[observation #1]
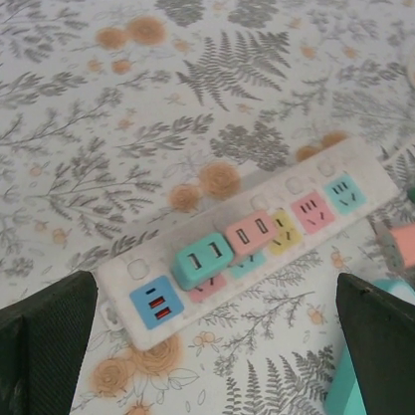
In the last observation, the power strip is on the right.
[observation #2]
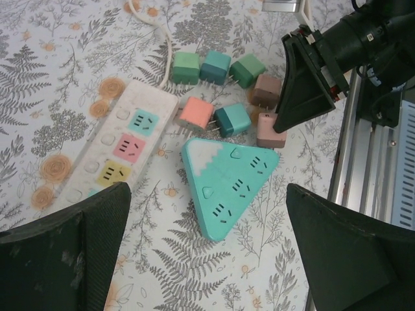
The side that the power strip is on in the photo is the left.
